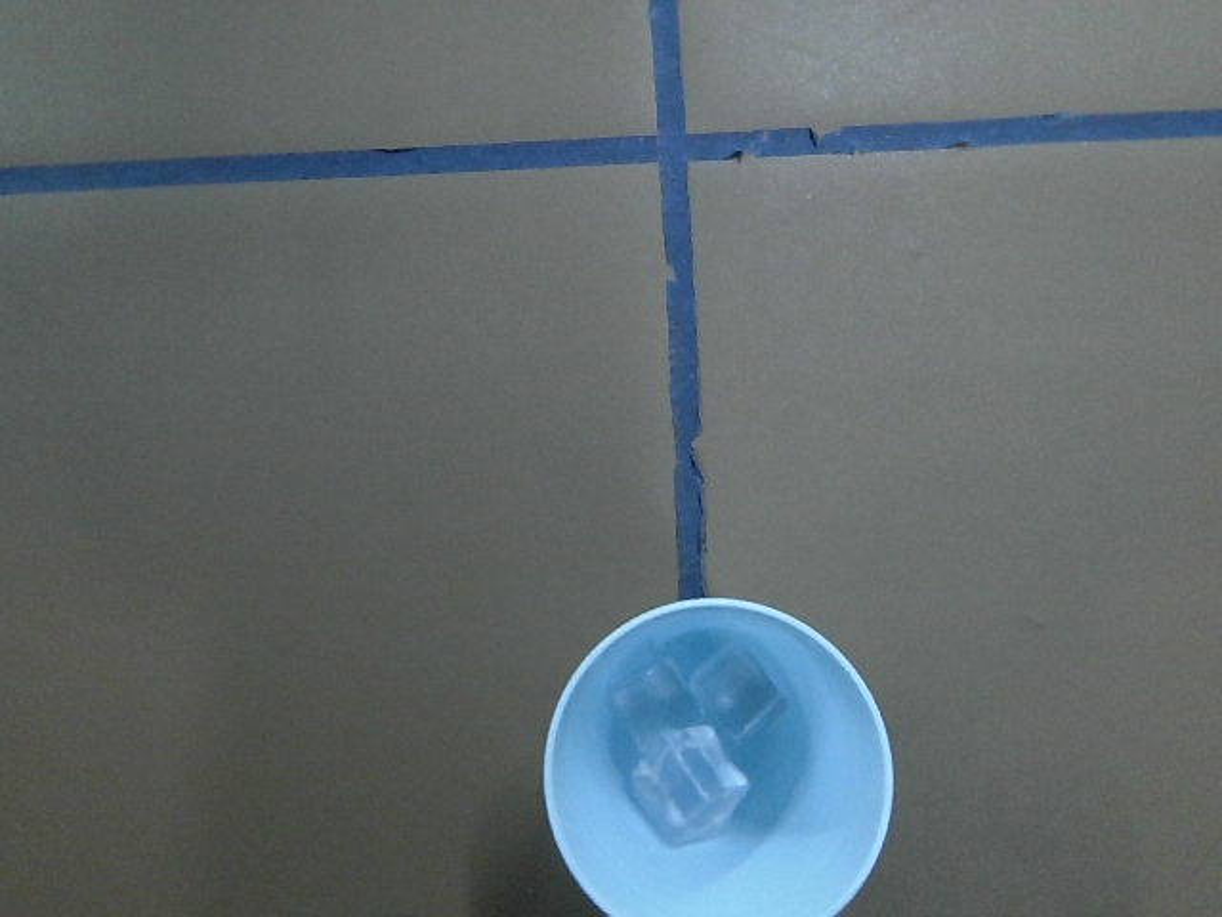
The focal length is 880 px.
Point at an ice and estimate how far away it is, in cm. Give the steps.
Pixel: (690, 788)
Edges: (656, 738), (719, 832)
Size in pixels = √((719 - 656)² + (832 - 738)²) = 113 px
Physical size ≈ 3.2 cm
Depth = focal length × physical size / size in pixels = 880 × 3.2 / 113 = 24.9 cm
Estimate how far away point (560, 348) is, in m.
0.295
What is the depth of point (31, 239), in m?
0.305
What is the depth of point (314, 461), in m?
0.293
